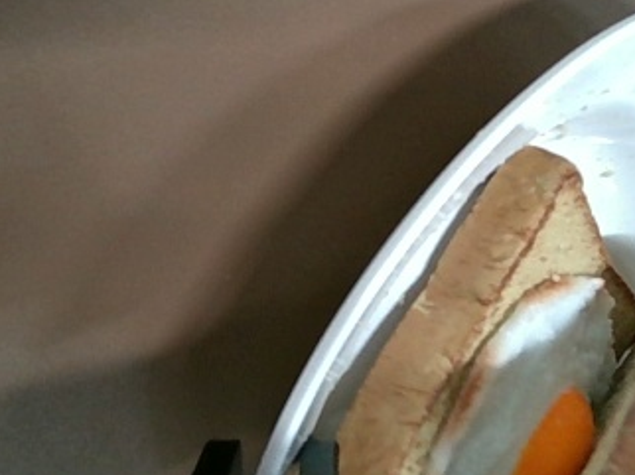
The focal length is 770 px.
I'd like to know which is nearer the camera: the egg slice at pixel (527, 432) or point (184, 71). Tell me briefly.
Point (184, 71), I think.
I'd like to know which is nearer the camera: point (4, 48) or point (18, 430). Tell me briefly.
Point (4, 48), I think.
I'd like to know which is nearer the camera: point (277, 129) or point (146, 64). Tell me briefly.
Point (146, 64), I think.
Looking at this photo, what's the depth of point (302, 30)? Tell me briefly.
It's roughly 0.142 m from the lens.
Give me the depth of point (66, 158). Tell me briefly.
Looks like 0.123 m.
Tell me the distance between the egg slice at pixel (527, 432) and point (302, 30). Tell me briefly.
Straight line: 0.114 m.
